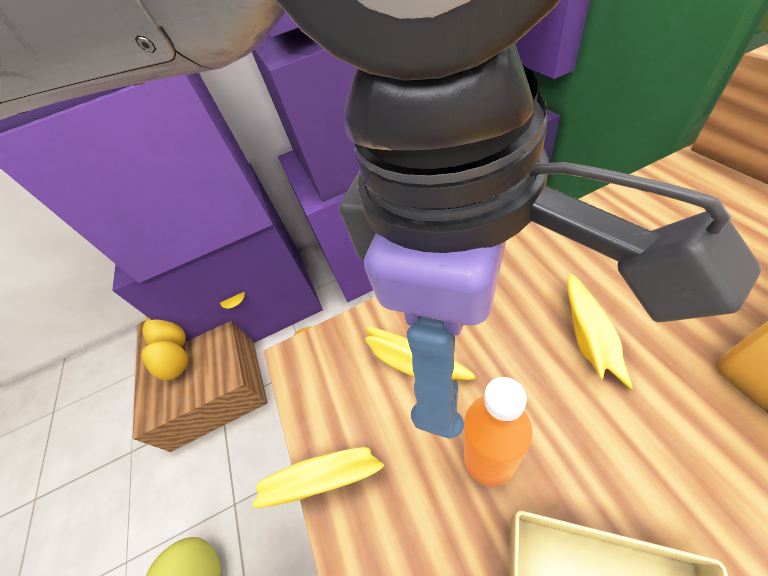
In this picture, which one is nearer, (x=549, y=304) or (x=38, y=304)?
(x=549, y=304)

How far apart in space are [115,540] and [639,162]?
250.0cm

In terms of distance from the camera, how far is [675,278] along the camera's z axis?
0.097m

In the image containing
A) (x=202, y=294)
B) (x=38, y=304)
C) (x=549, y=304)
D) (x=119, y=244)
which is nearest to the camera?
(x=549, y=304)

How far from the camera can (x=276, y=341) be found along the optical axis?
173.5 centimetres

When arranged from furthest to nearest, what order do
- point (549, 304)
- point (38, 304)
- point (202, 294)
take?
point (38, 304) → point (202, 294) → point (549, 304)

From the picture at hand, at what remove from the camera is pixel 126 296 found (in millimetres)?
1282

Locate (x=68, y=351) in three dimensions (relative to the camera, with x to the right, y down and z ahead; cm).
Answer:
(-176.4, 35.5, 191.7)

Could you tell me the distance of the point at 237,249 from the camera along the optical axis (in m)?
1.341

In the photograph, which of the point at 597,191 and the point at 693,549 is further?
the point at 597,191

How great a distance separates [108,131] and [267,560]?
4.662 ft

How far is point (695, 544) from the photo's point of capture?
0.404 metres

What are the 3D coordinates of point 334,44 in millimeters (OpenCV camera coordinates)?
(-10, -50, 70)

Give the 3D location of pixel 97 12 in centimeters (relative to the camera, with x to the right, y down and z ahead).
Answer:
(-6.5, -6.3, 7.8)

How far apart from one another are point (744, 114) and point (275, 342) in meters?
1.759

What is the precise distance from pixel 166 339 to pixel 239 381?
1.169 ft

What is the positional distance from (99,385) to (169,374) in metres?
0.760

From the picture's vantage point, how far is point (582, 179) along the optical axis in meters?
1.643

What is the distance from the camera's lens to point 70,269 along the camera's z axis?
162.1 centimetres

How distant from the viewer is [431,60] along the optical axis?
7.1cm

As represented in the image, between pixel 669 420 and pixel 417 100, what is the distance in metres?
0.610

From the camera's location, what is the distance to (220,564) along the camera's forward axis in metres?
1.176

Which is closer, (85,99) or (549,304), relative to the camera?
(549,304)
